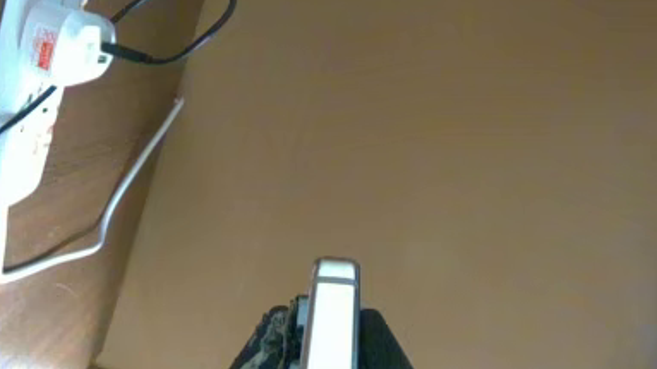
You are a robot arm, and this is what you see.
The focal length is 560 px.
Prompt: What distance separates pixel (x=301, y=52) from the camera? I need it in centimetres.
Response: Around 73.5 cm

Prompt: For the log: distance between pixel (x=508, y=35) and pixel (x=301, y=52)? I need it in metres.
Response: Around 0.271 m

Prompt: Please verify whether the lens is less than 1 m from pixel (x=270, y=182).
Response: Yes

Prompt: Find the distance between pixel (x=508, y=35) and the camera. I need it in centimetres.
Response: Around 70.0 cm

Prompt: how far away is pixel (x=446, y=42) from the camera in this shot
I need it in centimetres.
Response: Around 71.0 cm

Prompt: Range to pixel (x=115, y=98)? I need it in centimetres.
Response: Around 57.6 cm

